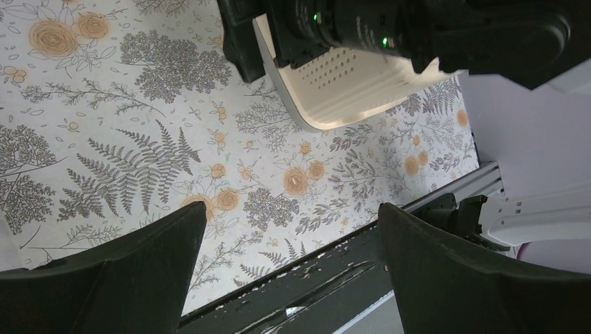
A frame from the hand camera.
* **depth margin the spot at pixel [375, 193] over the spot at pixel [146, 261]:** 43.2 centimeters.
